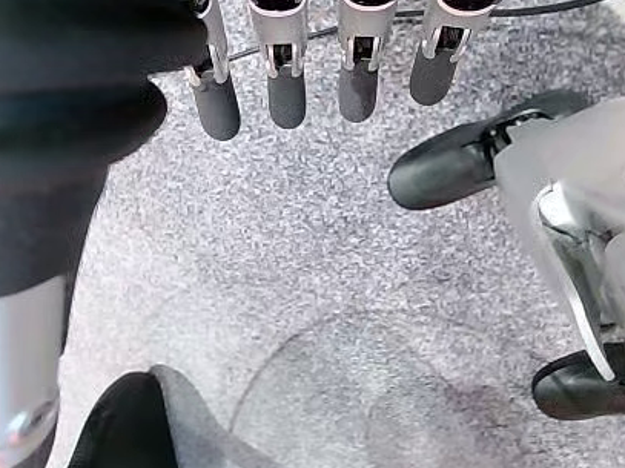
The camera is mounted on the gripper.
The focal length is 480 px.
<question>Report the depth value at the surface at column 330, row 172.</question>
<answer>about 21.7 inches</answer>
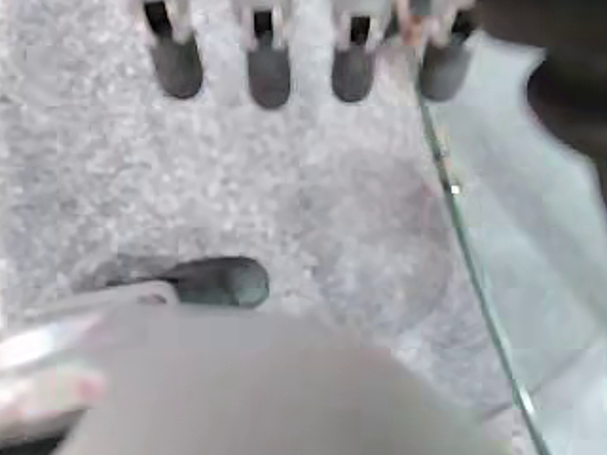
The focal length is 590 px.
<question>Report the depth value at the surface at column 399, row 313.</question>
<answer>about 27.6 inches</answer>
